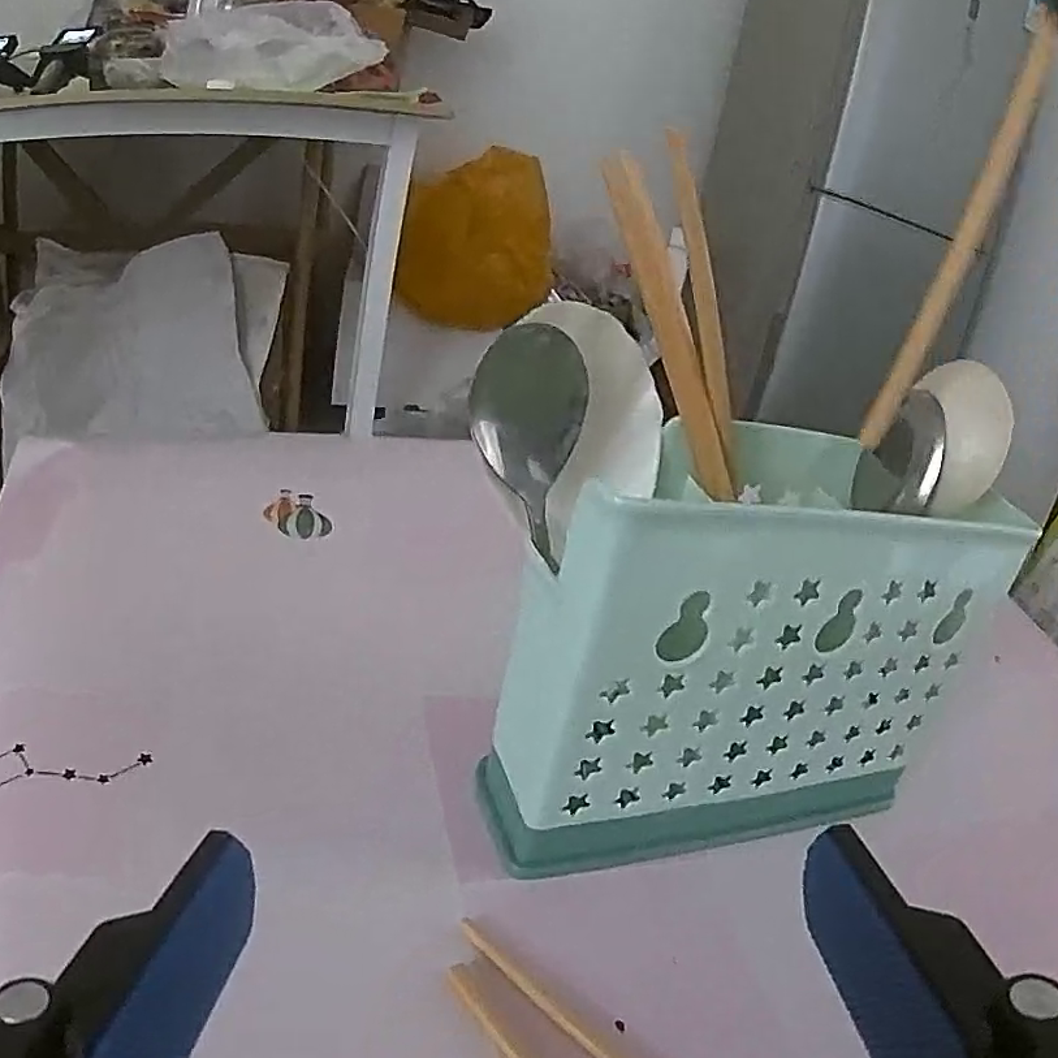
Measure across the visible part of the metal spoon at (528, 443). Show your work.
True size ≈ 2.8 cm
Opposite edges: (471, 433), (572, 452)
Apparent size = √((572 − 471)² + (452 − 433)²) = 103 px
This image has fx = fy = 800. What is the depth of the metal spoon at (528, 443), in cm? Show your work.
Depth = focal length × true size ÷ apparent size = 800 × 2.8 ÷ 103 = 21.7 cm
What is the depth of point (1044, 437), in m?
1.665
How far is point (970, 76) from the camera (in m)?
1.359
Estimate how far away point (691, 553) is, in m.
0.200
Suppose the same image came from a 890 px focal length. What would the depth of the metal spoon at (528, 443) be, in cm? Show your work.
Depth = focal length × true size ÷ apparent size = 890 × 2.8 ÷ 103 = 24.2 cm
